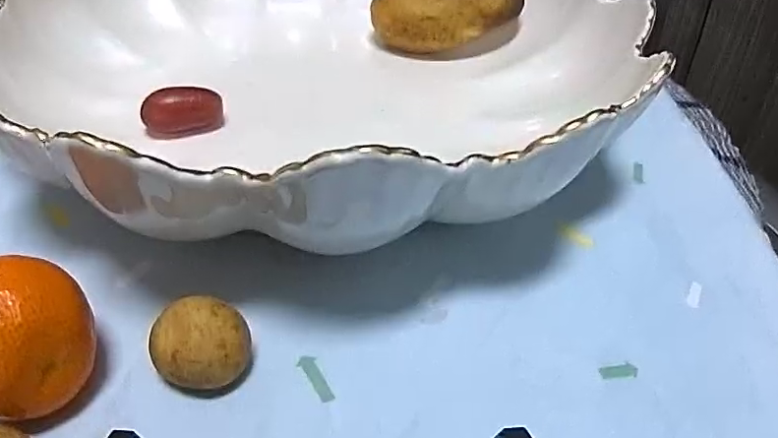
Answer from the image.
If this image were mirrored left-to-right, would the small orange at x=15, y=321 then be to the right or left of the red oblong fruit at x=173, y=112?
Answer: right
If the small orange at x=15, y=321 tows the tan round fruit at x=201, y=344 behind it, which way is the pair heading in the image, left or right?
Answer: left
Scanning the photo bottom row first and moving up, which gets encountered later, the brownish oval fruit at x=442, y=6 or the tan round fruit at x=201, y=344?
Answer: the brownish oval fruit
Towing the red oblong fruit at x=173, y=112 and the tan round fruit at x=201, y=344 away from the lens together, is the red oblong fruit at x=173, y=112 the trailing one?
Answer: no
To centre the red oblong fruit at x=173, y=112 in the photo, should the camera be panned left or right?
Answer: left
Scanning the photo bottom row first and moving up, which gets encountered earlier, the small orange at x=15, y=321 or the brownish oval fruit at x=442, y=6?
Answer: the small orange
